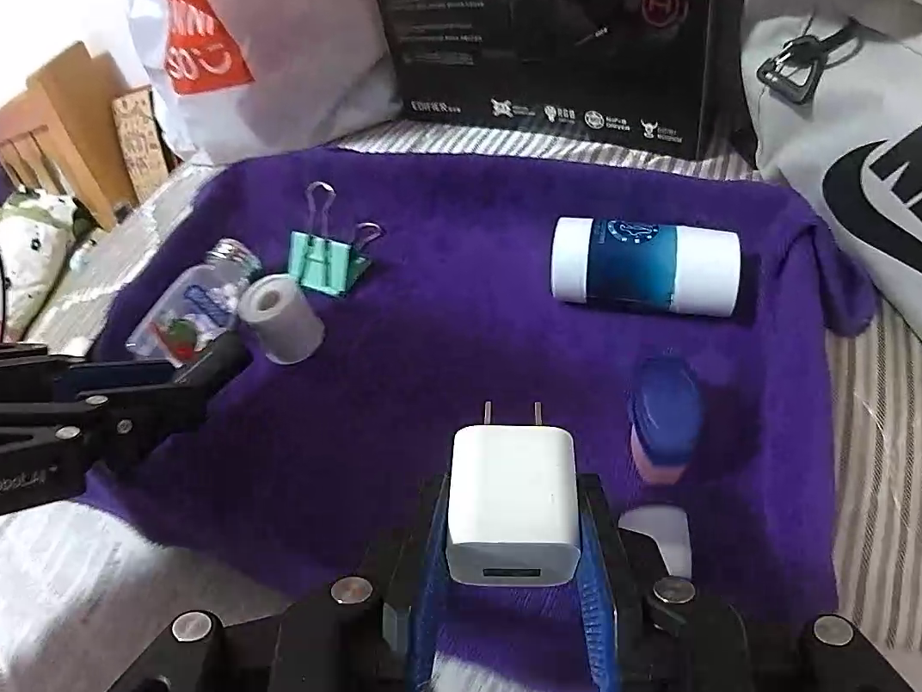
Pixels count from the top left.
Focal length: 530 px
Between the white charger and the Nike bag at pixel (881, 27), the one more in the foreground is the white charger.
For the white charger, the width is 1.0 inches.
